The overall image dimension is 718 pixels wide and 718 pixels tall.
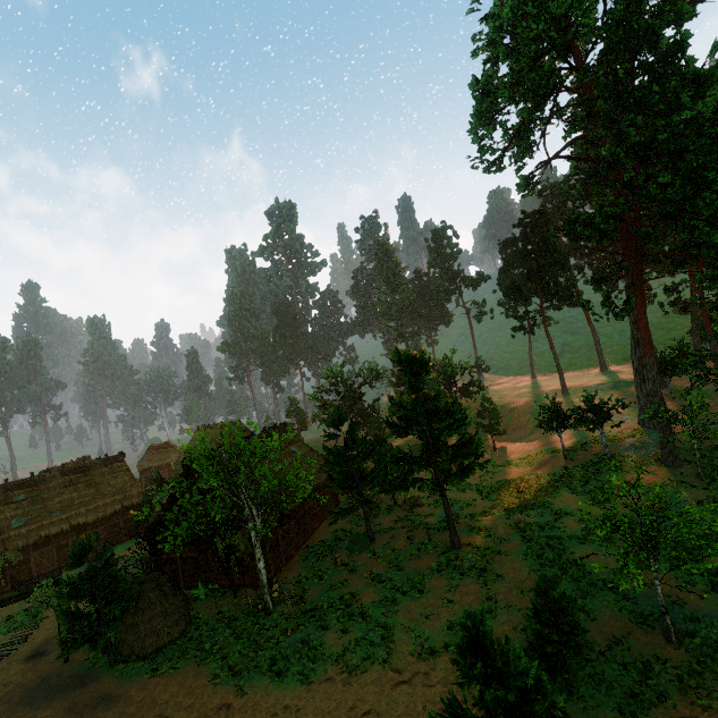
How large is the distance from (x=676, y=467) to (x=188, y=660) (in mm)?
30804

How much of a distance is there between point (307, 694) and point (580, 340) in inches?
2908

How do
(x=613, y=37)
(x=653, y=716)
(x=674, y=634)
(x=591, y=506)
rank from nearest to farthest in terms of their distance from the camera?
(x=653, y=716) → (x=674, y=634) → (x=591, y=506) → (x=613, y=37)

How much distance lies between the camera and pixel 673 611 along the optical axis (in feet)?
42.9

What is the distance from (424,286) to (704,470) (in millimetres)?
54565

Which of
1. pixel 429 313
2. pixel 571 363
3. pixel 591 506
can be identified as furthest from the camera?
pixel 429 313

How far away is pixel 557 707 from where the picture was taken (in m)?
5.78

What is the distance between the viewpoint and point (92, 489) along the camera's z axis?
34.6 m

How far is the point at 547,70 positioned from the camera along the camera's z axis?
30801 millimetres

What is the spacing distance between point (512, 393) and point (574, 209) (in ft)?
96.3

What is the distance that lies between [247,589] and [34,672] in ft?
33.4

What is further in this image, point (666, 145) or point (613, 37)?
point (613, 37)

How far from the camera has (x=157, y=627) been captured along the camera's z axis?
18.0m

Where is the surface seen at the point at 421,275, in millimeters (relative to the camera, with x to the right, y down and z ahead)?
(12609, -16882, 72983)

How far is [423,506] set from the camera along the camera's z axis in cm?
2880

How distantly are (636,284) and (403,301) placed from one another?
2000 inches

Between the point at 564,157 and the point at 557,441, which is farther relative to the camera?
the point at 557,441

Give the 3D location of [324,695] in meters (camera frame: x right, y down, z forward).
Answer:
(-1.24, 12.38, 13.36)

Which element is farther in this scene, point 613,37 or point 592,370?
point 592,370

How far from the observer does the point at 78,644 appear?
15.3 m

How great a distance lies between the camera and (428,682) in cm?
1292

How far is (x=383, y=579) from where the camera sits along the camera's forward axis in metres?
19.4

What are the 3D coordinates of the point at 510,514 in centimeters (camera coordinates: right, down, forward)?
(940, 959, 2243)
